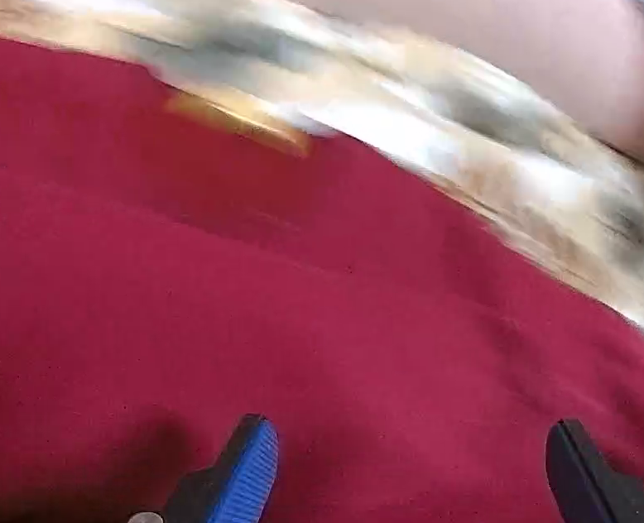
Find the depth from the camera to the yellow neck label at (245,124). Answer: 255 mm.
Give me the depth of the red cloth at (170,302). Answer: 178 mm.
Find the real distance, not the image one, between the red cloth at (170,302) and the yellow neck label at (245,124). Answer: 115 mm.
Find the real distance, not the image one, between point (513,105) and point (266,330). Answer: 348 mm.
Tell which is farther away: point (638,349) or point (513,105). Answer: Point (513,105).
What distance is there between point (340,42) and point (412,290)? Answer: 217 mm.
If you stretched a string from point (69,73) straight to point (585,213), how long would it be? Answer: 384 mm.
